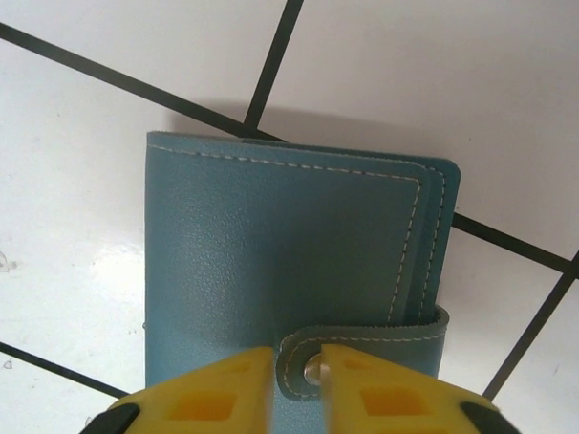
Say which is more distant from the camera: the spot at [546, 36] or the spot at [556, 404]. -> spot at [556, 404]
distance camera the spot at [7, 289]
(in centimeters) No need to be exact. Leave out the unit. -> 12
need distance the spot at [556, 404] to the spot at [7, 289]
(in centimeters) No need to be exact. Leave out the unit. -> 18
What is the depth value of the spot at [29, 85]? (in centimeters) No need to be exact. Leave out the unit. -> 11
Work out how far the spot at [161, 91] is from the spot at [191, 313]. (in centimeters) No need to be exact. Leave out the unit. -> 6
